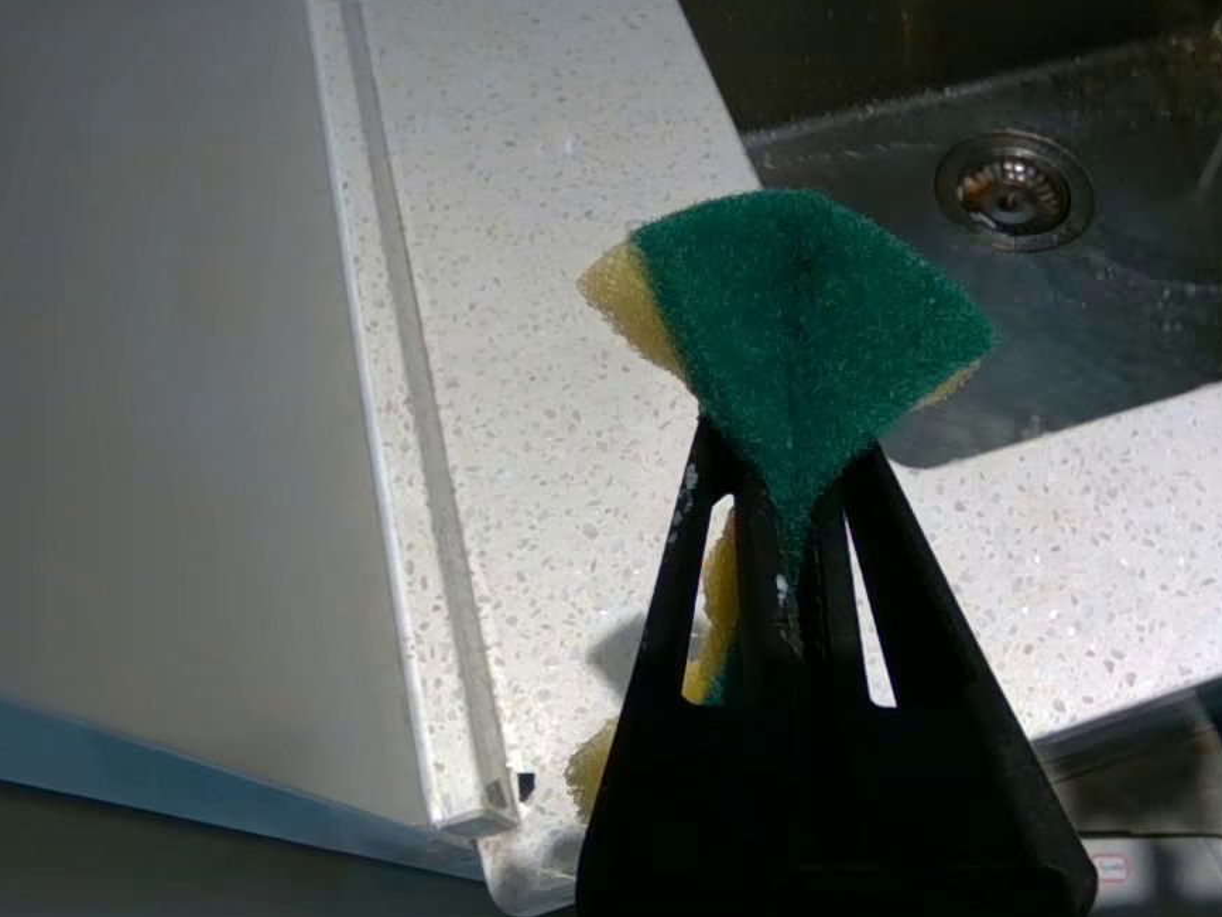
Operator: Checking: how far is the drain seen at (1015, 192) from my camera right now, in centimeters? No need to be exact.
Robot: Maybe 69 centimeters.
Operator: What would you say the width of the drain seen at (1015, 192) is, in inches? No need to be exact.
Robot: It's about 5 inches across.
